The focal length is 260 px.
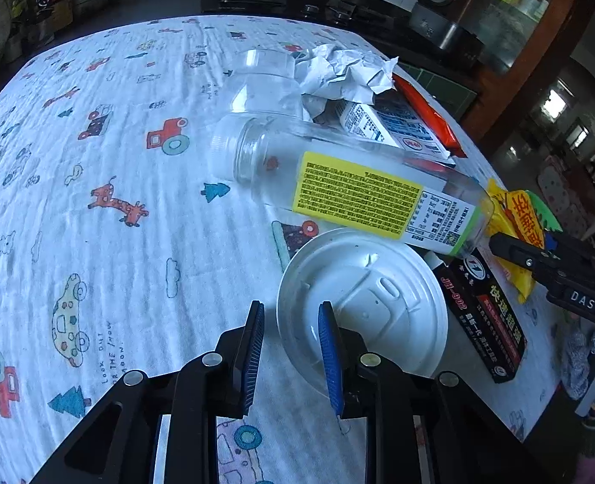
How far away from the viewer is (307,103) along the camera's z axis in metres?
0.200

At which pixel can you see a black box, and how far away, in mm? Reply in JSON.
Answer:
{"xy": [490, 313], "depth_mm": 144}

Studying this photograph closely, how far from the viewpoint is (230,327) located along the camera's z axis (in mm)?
123

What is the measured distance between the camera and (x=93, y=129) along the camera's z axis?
16.2 cm

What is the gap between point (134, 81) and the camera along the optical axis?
20.5 cm

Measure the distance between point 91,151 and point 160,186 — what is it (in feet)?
0.263

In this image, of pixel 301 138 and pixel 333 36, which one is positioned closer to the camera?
pixel 301 138

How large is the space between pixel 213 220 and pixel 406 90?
188mm

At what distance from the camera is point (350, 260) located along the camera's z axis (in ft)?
0.471

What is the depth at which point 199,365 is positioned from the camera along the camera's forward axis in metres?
0.070

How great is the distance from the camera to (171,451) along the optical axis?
0.039m

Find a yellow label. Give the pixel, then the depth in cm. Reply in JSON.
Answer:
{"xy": [354, 194], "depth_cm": 12.5}

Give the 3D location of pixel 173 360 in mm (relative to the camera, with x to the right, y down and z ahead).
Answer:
(-59, 57, 107)

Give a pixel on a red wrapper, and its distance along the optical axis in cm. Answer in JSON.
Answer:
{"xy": [426, 112], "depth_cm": 18.9}

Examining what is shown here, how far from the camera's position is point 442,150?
0.189 meters

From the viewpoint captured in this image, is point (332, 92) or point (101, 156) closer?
point (101, 156)

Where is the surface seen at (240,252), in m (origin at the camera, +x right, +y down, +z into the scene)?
(-0.032, 0.006, 0.144)

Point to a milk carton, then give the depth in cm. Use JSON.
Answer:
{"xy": [392, 127], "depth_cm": 18.2}

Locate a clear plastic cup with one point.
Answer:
(268, 83)

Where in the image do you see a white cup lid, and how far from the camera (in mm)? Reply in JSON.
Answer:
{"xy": [379, 292], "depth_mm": 140}

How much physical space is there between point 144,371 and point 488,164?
0.448m

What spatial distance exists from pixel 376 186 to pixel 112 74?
323mm

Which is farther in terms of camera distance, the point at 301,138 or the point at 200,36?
the point at 200,36
